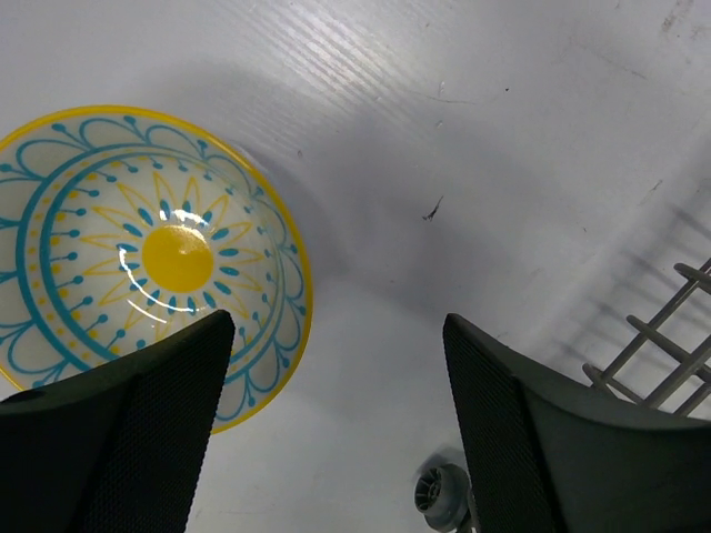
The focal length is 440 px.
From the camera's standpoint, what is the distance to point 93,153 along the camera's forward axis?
0.150 meters

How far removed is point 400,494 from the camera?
0.268 m

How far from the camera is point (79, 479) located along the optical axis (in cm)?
6.8

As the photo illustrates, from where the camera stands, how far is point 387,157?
0.668ft

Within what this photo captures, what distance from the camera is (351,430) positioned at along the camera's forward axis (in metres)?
0.253

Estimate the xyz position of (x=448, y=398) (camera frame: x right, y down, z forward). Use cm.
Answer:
(5.4, 7.3, 24.6)

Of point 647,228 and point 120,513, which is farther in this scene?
point 647,228

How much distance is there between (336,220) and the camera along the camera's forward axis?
0.213 m

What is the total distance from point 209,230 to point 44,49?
10.9 centimetres

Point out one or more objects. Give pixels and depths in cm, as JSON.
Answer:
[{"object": "small wheel", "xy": [439, 493], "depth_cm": 23.7}]

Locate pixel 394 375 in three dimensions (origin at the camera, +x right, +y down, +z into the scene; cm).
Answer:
(2.3, 5.9, 24.1)

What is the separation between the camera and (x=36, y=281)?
0.166 meters

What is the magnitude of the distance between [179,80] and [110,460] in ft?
0.558

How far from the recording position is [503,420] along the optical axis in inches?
3.55

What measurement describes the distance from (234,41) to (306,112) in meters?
0.042

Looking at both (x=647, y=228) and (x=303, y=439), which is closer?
(x=647, y=228)

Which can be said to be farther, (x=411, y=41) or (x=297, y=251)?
(x=411, y=41)

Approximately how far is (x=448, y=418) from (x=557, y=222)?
0.124 meters
